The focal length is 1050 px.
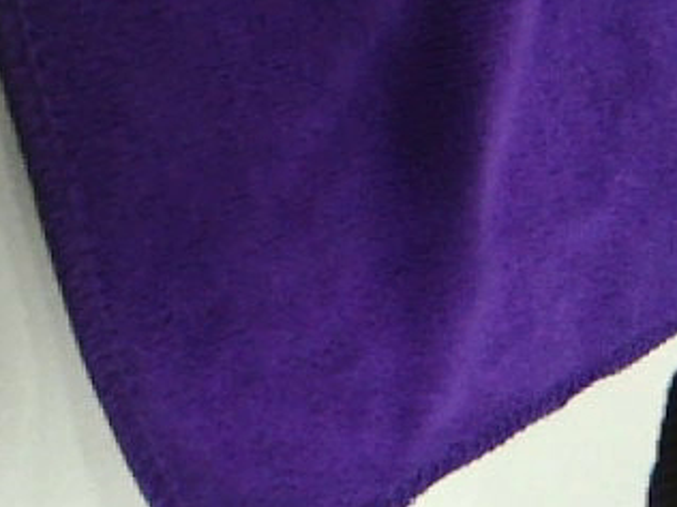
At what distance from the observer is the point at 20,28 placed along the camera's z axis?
0.120 m

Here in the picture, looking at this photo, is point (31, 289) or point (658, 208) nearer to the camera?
point (31, 289)

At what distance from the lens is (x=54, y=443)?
0.141m

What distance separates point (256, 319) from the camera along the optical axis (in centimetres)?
15.3

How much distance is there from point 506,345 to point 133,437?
0.070 meters

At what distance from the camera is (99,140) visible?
0.427 feet

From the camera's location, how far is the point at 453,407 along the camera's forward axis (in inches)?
7.21

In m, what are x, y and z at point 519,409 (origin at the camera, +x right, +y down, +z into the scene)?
(0.032, 0.027, 0.195)

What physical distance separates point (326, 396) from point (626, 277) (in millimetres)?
66

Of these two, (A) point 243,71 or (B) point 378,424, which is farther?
(B) point 378,424

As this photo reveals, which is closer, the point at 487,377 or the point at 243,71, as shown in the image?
the point at 243,71

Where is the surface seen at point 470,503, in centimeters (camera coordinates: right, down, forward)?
(2.3, 4.4, 19.6)

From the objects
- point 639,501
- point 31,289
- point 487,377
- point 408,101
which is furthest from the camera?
point 639,501

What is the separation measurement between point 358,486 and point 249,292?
0.044 m

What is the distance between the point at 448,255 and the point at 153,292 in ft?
0.169

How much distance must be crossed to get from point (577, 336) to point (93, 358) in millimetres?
95

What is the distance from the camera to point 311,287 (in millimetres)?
157

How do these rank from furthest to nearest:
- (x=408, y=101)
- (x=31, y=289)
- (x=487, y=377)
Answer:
(x=487, y=377) → (x=408, y=101) → (x=31, y=289)

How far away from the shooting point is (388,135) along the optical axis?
157 mm

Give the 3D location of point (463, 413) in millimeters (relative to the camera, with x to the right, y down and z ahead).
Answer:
(21, 27, 186)

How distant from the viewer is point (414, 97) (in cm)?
15.7

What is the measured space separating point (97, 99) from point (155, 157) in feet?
0.038

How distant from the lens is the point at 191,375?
0.491 ft
